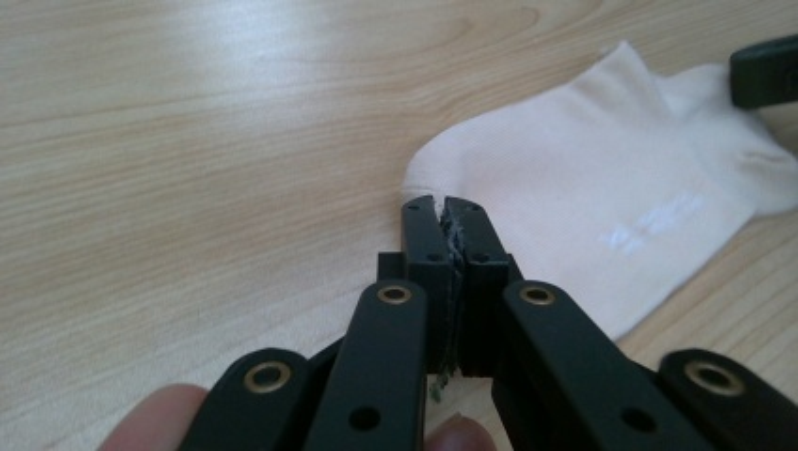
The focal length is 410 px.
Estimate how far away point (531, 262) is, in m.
0.111
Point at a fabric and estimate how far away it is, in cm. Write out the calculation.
Pixel: (620, 171)
Endpoints: (538, 96), (678, 285)
Size in pixels = √((678 − 538)² + (285 − 96)²) = 235 px
Real size ≈ 8.5 cm
Distance = focal length × real size / size in pixels = 410 × 8.5 / 235 = 14.8 cm
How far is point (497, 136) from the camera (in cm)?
13.8
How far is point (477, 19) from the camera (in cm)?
19.1
